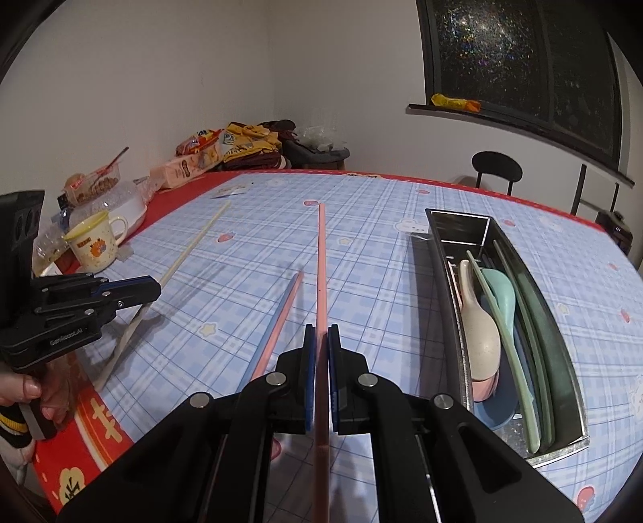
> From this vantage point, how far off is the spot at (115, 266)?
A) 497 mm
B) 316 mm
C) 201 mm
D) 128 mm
B) 316 mm
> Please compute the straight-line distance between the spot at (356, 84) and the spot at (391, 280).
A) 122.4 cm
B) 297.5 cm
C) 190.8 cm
A) 122.4 cm
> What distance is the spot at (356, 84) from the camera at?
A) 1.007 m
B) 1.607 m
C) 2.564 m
A) 1.007 m
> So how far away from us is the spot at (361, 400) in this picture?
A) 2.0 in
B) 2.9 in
B) 2.9 in
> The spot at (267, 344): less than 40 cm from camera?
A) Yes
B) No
A) Yes
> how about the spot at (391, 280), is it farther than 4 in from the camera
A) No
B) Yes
B) Yes
